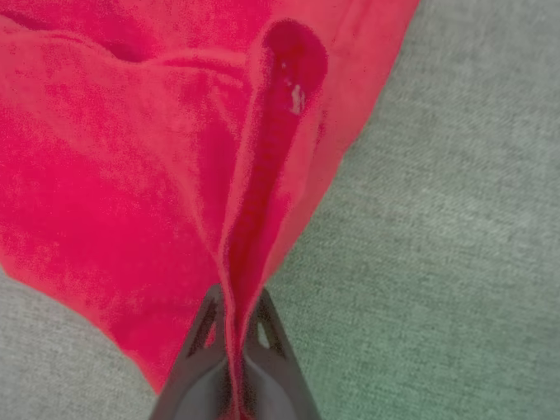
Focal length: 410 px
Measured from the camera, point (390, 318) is 11 cm away.
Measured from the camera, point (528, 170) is 11 cm away.
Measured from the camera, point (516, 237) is 11 cm away.
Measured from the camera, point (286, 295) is 12 cm away.
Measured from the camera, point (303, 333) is 12 cm away.
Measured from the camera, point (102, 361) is 12 cm away.
